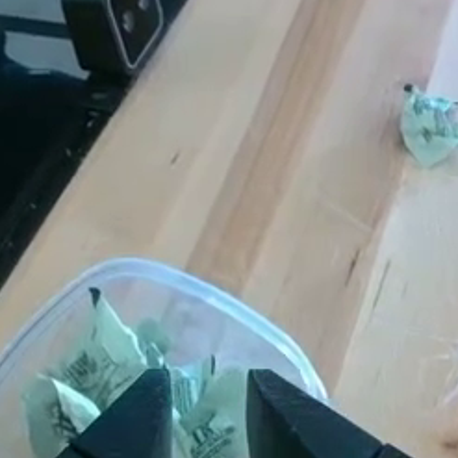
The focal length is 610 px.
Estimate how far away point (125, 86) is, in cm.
30.9
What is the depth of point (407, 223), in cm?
24.4
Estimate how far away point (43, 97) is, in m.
0.571
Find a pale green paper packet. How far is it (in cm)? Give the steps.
Position in the image: (436, 136)
Edges: (402, 135), (457, 107)
Size in the image = √((457 - 402)² + (135 - 107)²) = 62 px
Physical size ≈ 2.8 cm
Depth = focal length × physical size / size in the image = 610 × 2.8 / 62 = 27.5 cm
